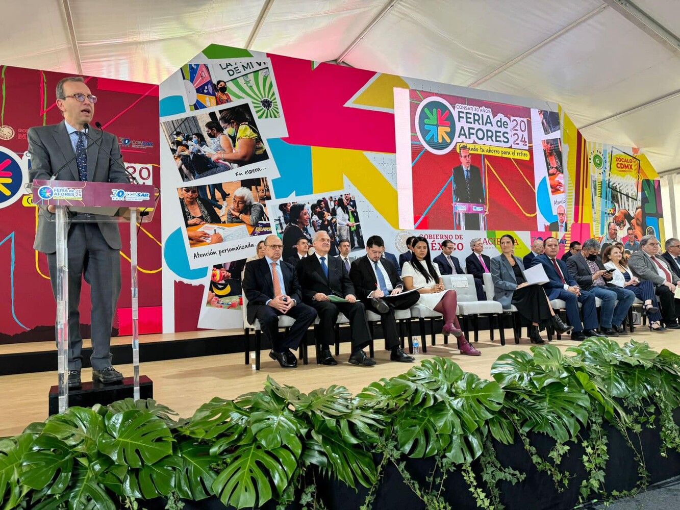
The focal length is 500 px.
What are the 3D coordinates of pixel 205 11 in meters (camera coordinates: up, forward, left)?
(2.79, 5.75, 1.55)

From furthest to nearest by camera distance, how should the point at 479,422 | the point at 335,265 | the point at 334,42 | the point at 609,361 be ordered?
the point at 334,42 → the point at 335,265 → the point at 609,361 → the point at 479,422

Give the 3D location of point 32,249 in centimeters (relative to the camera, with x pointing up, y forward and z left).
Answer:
(6, 544, 334)

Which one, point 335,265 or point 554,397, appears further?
point 335,265

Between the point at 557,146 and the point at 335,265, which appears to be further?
the point at 557,146

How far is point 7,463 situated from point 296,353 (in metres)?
3.89

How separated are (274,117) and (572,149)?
5267 mm

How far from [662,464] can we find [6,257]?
19.0 ft

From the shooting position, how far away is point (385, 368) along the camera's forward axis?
3818 mm

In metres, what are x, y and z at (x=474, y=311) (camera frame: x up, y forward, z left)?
(-0.55, 4.81, -1.30)

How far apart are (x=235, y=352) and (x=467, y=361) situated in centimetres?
236

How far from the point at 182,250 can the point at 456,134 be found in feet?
13.8

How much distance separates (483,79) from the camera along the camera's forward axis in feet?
26.7

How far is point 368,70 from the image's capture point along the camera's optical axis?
25.1 feet

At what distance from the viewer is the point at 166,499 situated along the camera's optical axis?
4.02ft

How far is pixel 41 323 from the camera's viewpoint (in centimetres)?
530

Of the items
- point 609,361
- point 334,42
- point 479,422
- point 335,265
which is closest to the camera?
point 479,422

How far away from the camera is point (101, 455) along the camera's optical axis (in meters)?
1.22

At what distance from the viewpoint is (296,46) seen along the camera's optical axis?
7320mm

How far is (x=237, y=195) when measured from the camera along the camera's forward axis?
583 centimetres

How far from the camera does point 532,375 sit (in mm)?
1801

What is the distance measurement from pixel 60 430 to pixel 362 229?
5.37 m
